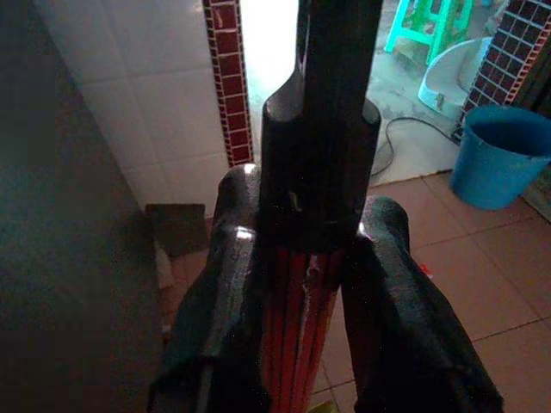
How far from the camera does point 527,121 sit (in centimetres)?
108.1

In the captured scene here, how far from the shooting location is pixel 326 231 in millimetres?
72

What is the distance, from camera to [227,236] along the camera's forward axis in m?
0.074

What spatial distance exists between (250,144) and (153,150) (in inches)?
10.04

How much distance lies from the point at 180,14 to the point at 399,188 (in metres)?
0.859

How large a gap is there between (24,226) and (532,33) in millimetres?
1335

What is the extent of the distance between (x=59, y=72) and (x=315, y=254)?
72.3 centimetres

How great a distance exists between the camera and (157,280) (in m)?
0.923

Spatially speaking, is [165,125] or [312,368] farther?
[165,125]

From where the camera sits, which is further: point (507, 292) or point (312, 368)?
point (507, 292)

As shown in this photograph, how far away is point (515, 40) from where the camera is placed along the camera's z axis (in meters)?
1.076

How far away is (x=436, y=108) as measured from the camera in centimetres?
147.2

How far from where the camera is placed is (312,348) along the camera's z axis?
10.7cm

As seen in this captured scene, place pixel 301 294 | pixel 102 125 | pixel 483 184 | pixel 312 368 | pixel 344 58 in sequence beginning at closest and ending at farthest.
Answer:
pixel 344 58 → pixel 301 294 → pixel 312 368 → pixel 102 125 → pixel 483 184

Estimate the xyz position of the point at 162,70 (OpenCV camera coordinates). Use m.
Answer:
(-0.255, -0.306, 0.771)

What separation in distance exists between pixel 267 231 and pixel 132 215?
2.787ft

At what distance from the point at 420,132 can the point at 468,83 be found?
0.348 meters

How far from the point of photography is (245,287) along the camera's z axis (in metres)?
0.062

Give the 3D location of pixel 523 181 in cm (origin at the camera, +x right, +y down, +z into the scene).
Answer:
(72.5, -7.7, 102.1)

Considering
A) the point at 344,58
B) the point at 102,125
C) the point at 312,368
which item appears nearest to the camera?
the point at 344,58

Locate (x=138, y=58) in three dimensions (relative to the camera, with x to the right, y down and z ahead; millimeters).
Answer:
(-297, -319, 742)

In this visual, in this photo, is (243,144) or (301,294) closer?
(301,294)

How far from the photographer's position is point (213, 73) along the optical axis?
0.802m
